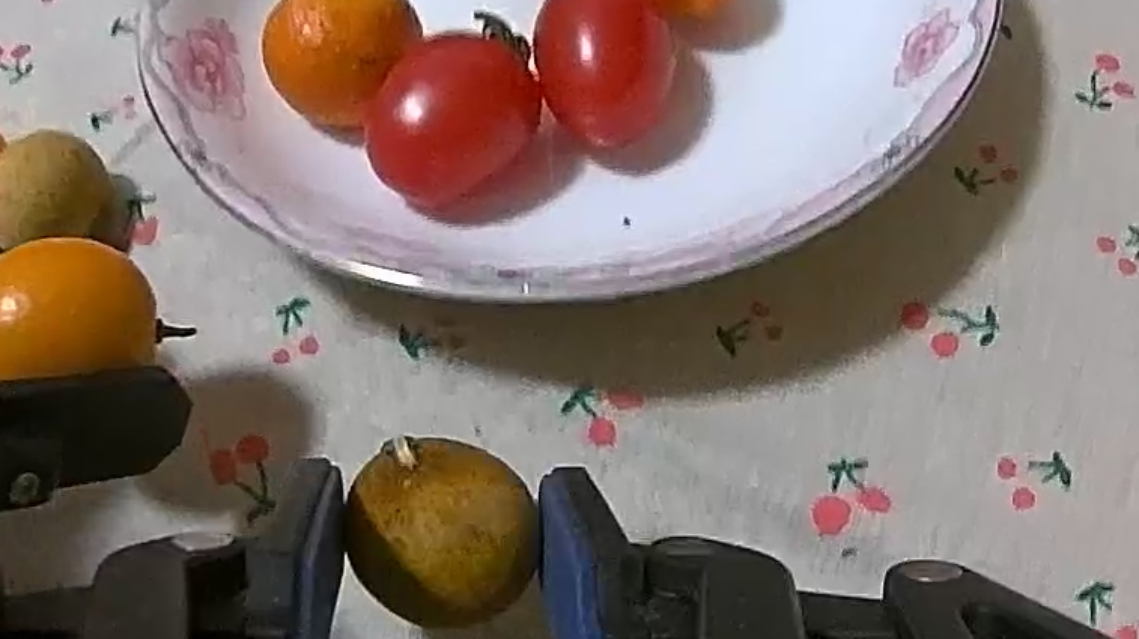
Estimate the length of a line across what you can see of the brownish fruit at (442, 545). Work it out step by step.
Actual size ≈ 2.5 cm
Endpoints: (442, 438), (442, 629)
Size in the image = 629 - 438 = 191 px
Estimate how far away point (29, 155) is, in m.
0.235
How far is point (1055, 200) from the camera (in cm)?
20.3
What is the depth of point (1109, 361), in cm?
18.1
